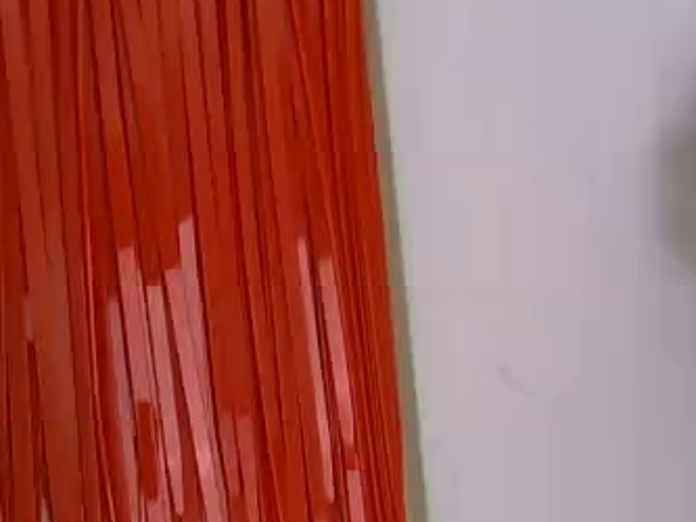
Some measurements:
[INFO] the spot at pixel (651, 285) depth estimate: 362 mm
[INFO] the spot at pixel (122, 143) depth estimate: 265 mm
[INFO] the spot at pixel (617, 168) z-depth: 361 mm
[INFO] direct distance the spot at pixel (646, 117)–the spot at pixel (676, 447): 146 mm
